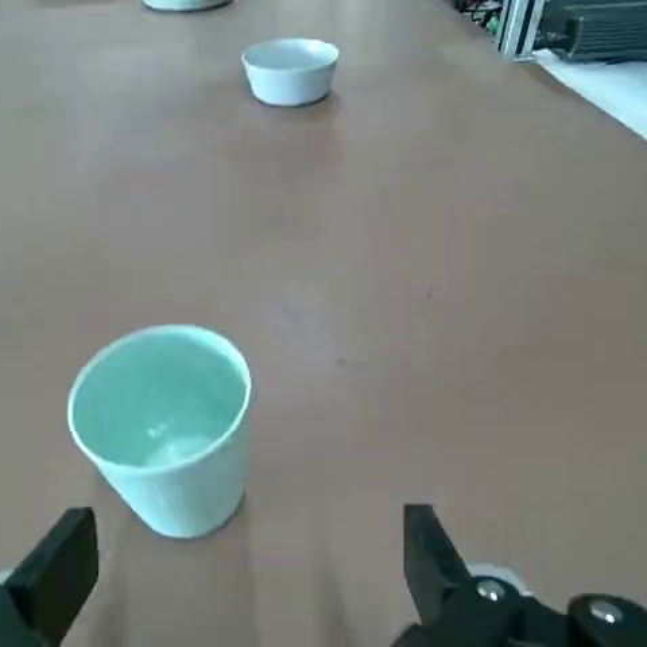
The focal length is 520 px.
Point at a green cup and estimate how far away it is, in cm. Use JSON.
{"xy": [163, 429], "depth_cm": 28.0}
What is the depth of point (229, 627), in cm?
22.7
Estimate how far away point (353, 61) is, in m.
0.75
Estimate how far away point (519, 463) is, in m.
0.28
